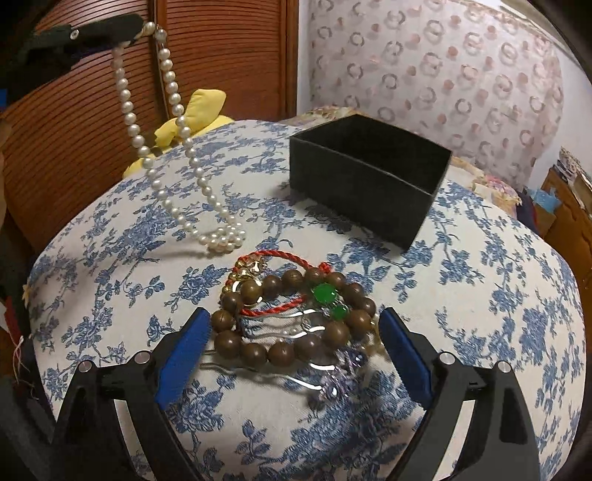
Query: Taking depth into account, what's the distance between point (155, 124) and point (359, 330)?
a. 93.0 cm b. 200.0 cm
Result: a. 93.0 cm
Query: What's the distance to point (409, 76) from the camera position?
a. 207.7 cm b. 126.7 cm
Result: b. 126.7 cm
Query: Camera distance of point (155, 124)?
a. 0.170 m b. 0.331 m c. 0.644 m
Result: c. 0.644 m
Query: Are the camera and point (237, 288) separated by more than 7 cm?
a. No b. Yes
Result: b. Yes
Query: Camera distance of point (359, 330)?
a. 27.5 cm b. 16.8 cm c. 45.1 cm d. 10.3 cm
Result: d. 10.3 cm
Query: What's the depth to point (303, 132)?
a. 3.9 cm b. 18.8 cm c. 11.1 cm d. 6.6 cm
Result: b. 18.8 cm
